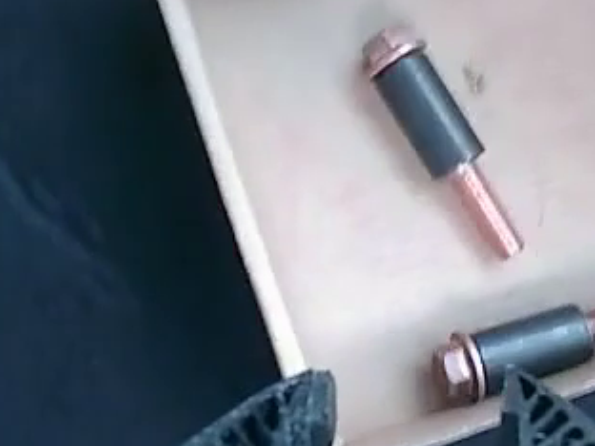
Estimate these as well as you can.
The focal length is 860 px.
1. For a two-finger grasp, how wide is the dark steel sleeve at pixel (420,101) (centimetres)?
1.7 cm.
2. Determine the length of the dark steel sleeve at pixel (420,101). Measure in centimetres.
3.6 cm.
